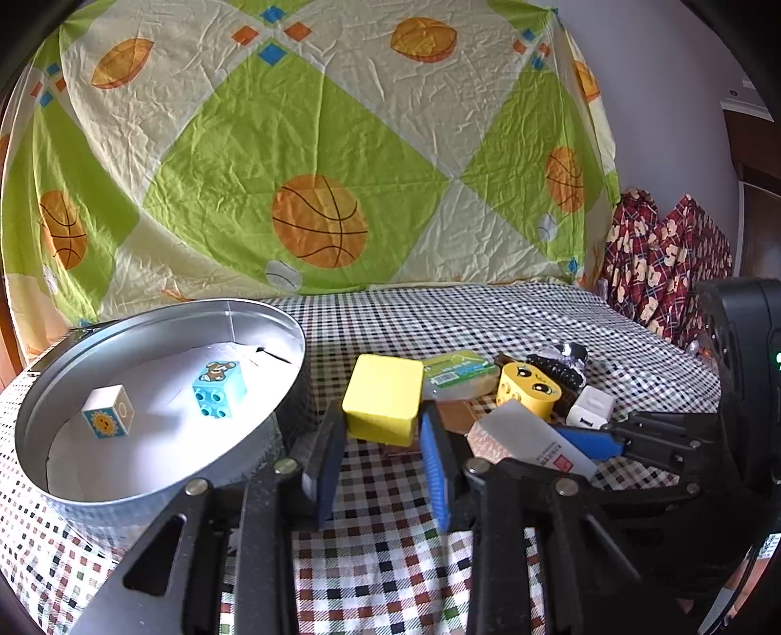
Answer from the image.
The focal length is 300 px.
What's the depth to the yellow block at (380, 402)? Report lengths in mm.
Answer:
about 111 millimetres
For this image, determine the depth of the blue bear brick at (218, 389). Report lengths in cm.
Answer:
about 19.7 centimetres
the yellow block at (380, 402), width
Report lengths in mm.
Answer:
about 29 millimetres
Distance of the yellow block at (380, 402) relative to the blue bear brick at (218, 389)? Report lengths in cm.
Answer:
about 15.0 centimetres
